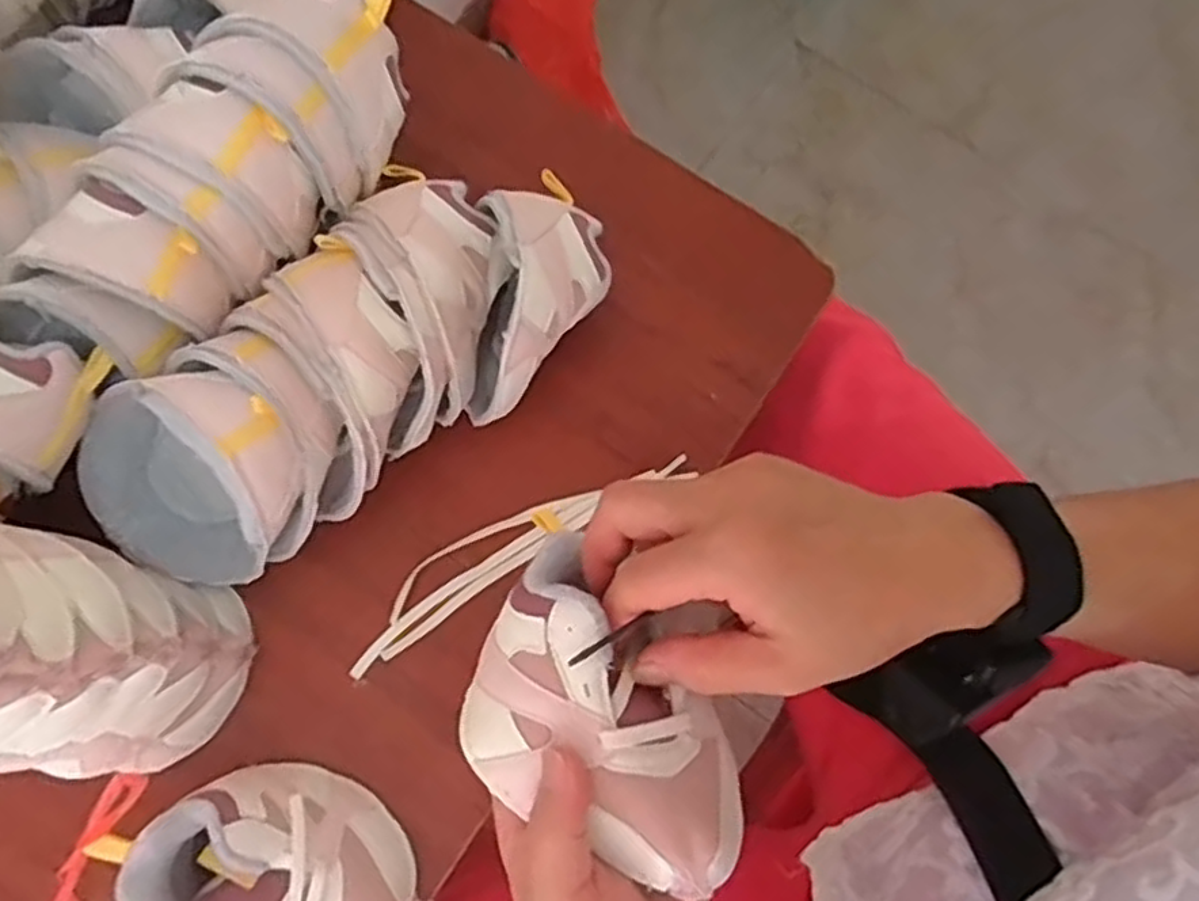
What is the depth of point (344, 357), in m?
0.411
